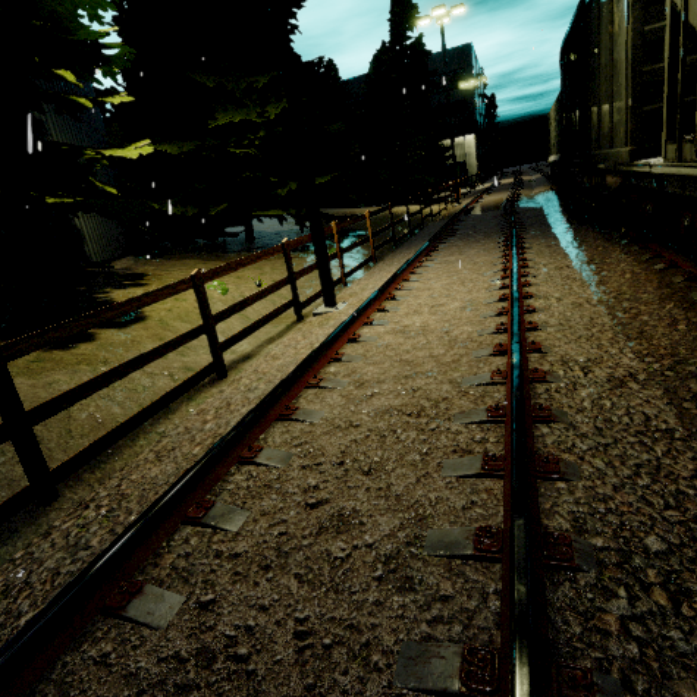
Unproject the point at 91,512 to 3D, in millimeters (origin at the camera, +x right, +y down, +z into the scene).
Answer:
(-1925, 1227, 3393)

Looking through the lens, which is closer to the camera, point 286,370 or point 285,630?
point 285,630

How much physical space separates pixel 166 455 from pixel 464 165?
175ft

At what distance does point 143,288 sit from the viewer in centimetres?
911

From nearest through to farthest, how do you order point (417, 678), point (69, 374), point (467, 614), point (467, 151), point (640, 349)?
point (417, 678) < point (467, 614) < point (640, 349) < point (69, 374) < point (467, 151)

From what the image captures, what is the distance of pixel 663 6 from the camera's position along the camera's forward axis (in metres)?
6.87

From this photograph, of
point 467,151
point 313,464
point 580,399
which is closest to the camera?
point 313,464

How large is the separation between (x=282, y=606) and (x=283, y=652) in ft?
0.80

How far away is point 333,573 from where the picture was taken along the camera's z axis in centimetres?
243

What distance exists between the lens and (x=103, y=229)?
506 inches

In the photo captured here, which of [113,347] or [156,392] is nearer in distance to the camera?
[156,392]

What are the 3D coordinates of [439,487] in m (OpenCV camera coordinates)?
(0.55, 0.86, 2.96)

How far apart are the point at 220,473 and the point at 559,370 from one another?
302cm

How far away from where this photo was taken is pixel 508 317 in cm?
582

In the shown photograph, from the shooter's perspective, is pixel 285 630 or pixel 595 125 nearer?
pixel 285 630

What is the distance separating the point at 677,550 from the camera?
7.60 feet

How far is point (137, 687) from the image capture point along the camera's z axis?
1.96 metres

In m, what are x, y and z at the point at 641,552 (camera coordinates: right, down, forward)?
(1.37, 0.96, 2.31)

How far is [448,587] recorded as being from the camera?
224 cm

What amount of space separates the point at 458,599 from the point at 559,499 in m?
0.90

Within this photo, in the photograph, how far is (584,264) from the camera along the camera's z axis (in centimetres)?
831

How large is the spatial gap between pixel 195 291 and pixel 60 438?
2.19m

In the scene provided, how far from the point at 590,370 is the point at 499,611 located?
9.18 feet
